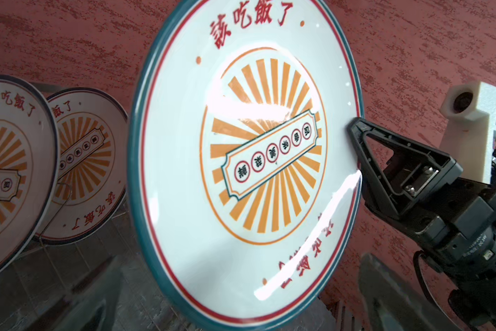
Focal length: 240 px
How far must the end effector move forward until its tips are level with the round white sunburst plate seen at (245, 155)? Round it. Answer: 6 cm
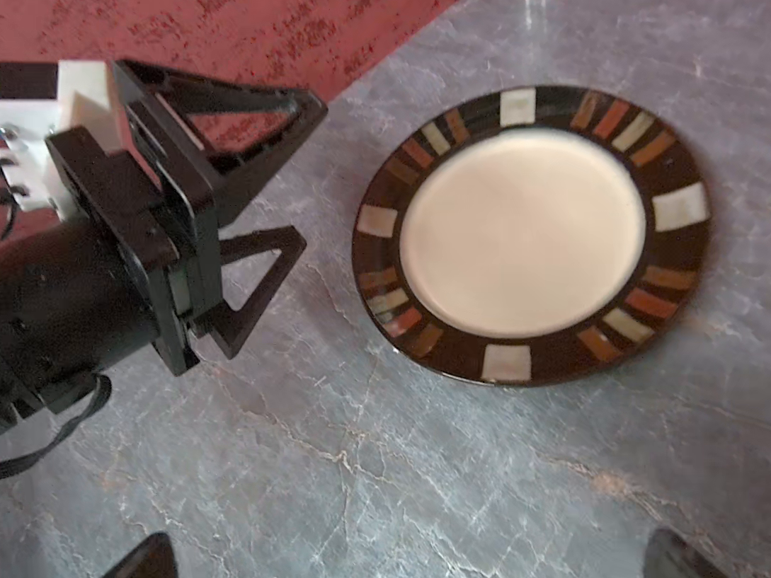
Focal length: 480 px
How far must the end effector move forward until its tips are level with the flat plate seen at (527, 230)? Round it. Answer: 24 cm
